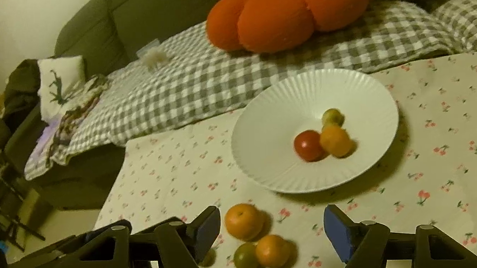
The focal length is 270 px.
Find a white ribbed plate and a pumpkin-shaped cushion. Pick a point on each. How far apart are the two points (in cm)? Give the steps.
White ribbed plate: pixel (272, 115), depth ≈ 37.0 cm
Pumpkin-shaped cushion: pixel (290, 8), depth ≈ 36.5 cm
Difference across the image ≈ 16.8 cm
Depth difference = 37.0 − 36.5 = 0.5 cm
Straight-line distance = √(difference across the image² + depth difference²) = √(16.8² + 0.5²) = 16.8 cm
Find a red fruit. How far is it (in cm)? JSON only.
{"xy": [309, 145], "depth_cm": 29.9}
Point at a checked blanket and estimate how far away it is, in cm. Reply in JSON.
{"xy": [201, 79], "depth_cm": 47.8}
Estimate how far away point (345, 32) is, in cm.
41.0
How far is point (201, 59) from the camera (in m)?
0.52
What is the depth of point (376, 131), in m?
0.28
